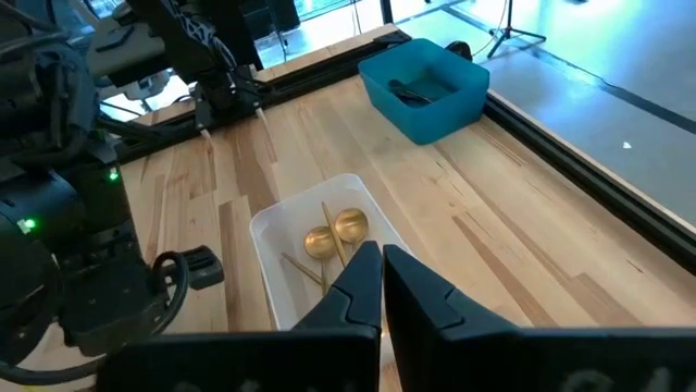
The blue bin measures 15.5 centimetres across.
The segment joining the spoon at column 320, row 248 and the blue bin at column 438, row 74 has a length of 36.7 centimetres.
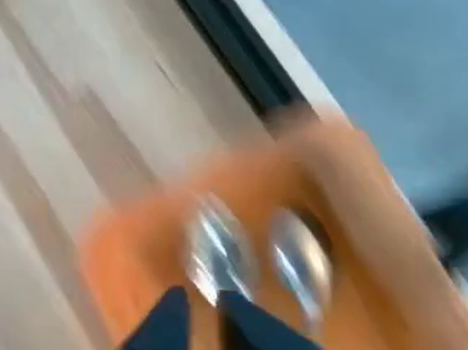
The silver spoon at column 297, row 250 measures 2.5 centimetres across.
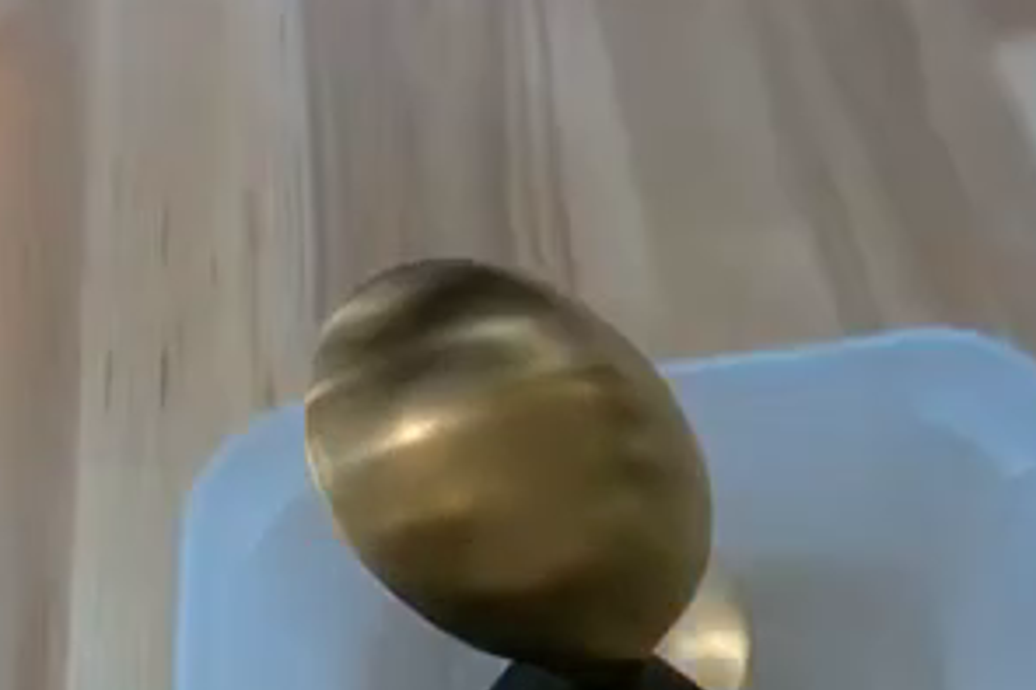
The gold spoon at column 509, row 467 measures 3.3 centimetres across.
